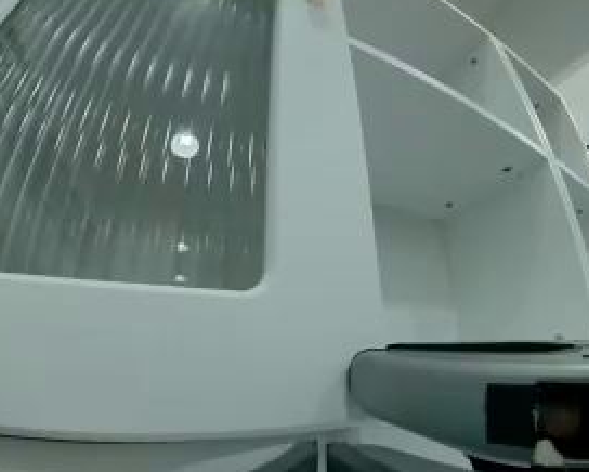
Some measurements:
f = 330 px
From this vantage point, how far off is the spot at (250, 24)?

23 centimeters

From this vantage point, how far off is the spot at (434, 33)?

58 centimeters

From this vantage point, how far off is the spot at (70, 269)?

13 centimeters

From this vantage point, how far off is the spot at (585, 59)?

335 centimeters

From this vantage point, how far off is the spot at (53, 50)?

17 centimeters

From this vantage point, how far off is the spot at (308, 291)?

15 centimeters

